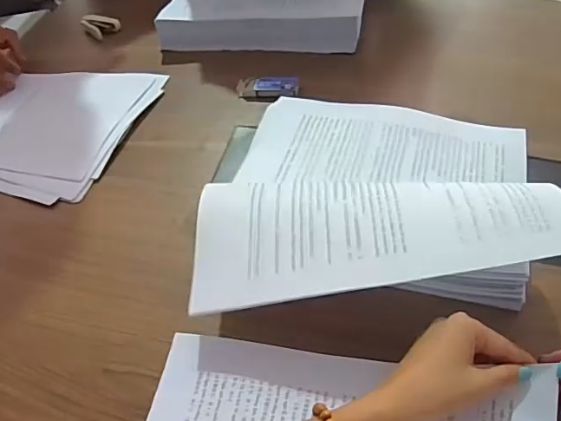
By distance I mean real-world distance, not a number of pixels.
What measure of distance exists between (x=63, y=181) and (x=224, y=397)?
0.372 meters

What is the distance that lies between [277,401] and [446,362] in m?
0.127

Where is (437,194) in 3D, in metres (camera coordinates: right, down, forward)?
(0.121, -0.013, 0.399)

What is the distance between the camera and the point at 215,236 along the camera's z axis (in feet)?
1.388

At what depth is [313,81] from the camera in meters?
0.693

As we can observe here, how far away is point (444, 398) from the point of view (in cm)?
30.9

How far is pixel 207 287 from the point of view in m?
0.397

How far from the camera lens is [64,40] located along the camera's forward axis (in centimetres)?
88.1

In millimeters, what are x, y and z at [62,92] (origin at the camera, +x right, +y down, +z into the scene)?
(-322, -183, 746)

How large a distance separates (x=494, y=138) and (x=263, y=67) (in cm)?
32.4

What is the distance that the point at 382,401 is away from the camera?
11.92 inches

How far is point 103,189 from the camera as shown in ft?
1.977

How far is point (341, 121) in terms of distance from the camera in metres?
0.597

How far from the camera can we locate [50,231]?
571 mm

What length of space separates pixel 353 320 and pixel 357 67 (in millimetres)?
392

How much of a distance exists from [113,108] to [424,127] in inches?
15.86

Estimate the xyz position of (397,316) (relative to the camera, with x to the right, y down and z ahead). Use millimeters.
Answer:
(103, 89, 453)

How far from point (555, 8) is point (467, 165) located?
0.491 meters
